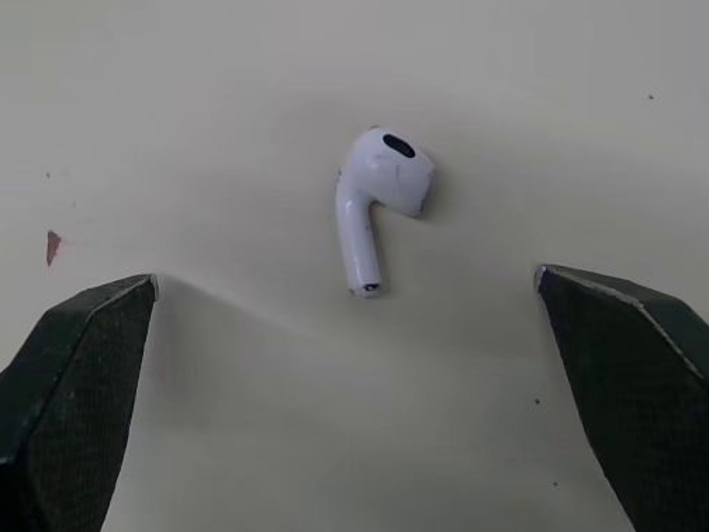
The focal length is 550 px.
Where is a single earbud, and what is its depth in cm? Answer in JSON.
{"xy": [383, 185], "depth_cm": 10.1}
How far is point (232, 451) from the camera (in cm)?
9.9
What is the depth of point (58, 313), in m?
0.075
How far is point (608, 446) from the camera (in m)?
0.079
